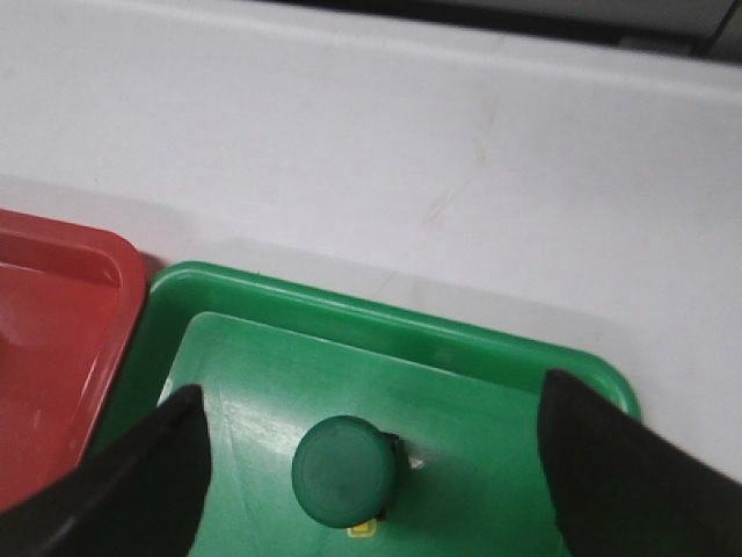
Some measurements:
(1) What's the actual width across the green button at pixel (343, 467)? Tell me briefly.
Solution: That'd be about 3.9 cm.
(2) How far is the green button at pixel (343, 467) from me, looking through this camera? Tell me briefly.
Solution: 21.0 cm.
